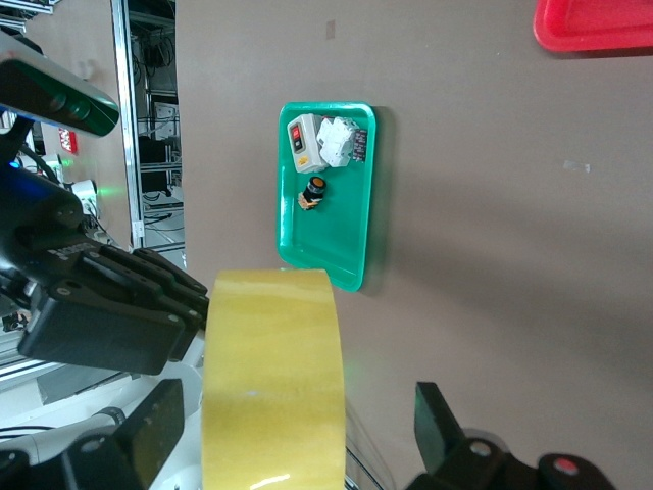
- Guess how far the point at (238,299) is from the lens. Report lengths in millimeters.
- That's 174 mm.
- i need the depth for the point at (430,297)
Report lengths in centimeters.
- The depth is 63.7 cm.
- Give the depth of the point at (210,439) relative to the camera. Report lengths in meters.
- 0.140 m from the camera.
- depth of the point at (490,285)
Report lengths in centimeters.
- Approximately 55.6 cm.
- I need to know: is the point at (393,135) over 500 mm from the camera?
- yes
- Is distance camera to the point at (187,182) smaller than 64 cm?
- no
